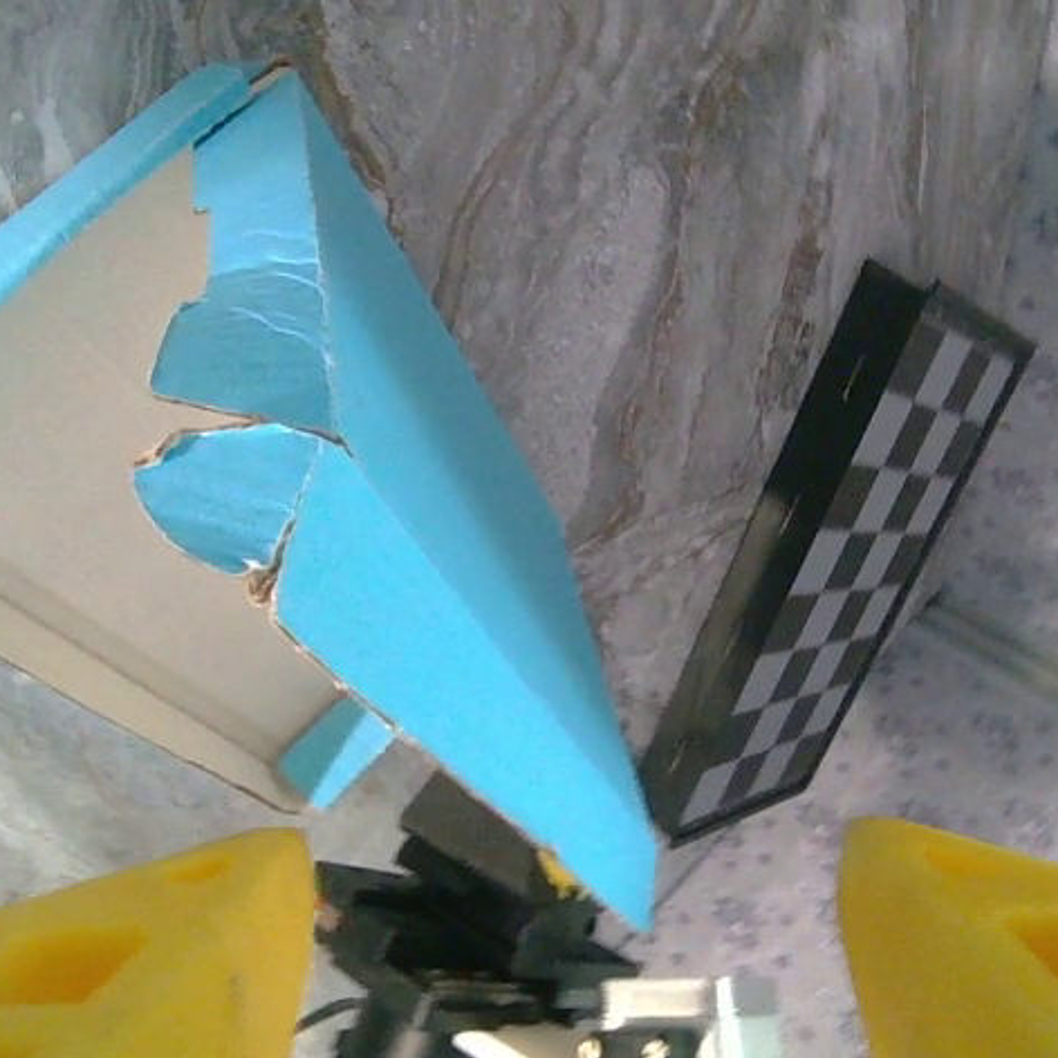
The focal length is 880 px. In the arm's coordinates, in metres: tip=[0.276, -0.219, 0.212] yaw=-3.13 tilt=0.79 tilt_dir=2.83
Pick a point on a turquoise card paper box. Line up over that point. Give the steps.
Turquoise card paper box: pixel (335, 471)
Going straight down, the gripper lands at: (326, 636)
Offset right in the image ≈ 0.011 m
Offset up in the image ≈ 0.017 m
Image right, in the arm's axes = (cos(yaw), sin(yaw)) = (cos(-3.13), sin(-3.13)) = (-1.000, -0.012)
Image up, in the arm's axes = (-sin(yaw), cos(yaw)) = (0.012, -1.000)
Move = offset right × image right + offset up × image up = 0.011 × (-1.000, -0.012) + 0.017 × (0.012, -1.000) = (-0.011, -0.017) m
New position = tip + move = (0.276, -0.219) + (-0.011, -0.017) = (0.265, -0.236) m
Distance to move = √((-0.011)² + (-0.017)²) = 0.02025 m
Lined up to begin with (within 0.02 m)? 0.02025 ≥ 0.02, so no
